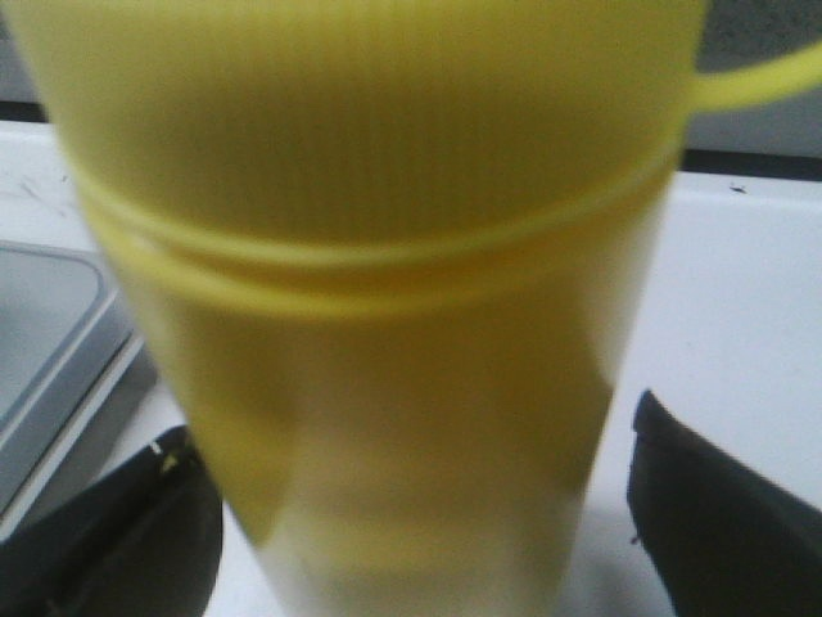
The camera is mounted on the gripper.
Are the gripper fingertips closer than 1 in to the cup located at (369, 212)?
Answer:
no
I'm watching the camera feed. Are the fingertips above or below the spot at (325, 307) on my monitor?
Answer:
below
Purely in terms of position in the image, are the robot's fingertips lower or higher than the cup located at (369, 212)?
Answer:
lower
